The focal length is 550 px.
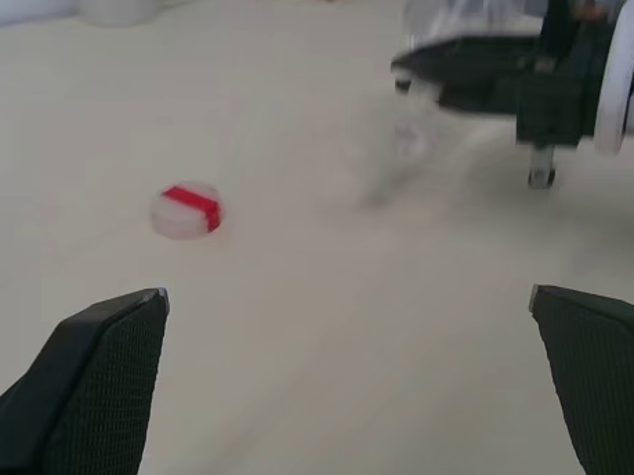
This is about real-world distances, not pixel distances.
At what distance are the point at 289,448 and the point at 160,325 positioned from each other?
0.11 meters

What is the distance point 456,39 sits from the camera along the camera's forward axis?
281 millimetres

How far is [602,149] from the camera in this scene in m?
0.24

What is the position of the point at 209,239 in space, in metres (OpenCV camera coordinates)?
(-0.057, 0.001, 0.288)

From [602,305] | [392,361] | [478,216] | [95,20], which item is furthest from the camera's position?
[95,20]

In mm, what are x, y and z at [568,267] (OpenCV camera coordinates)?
(128, 15, 280)

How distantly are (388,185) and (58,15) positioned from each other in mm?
454

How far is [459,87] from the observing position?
0.882ft

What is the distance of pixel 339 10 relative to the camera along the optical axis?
66.0 cm

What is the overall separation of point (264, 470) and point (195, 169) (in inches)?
8.22

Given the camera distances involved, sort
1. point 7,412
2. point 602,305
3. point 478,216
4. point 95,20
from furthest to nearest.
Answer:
point 95,20 → point 478,216 → point 602,305 → point 7,412

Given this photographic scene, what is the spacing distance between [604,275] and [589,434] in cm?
21.9

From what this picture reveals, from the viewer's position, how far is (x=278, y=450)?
19.1cm

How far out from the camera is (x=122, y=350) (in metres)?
0.08

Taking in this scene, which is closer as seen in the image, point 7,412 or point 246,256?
point 7,412

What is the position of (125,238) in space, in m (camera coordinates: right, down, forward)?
(-0.101, 0.001, 0.285)

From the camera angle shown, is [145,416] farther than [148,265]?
No

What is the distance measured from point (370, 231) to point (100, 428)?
24.0cm

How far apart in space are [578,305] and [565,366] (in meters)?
0.01

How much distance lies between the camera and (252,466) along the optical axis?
0.611 ft

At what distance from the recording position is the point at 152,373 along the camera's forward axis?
9.2 centimetres

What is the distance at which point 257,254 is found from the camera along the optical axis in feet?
0.92

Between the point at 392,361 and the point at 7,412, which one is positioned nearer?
the point at 7,412
